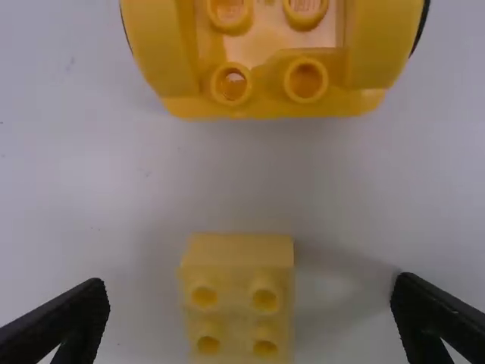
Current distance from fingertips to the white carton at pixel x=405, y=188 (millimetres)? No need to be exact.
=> White carton not visible.
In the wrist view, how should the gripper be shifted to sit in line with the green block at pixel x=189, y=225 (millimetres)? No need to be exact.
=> Not in the image.
Where in the image can you see a yellow block?
=> x=236, y=262
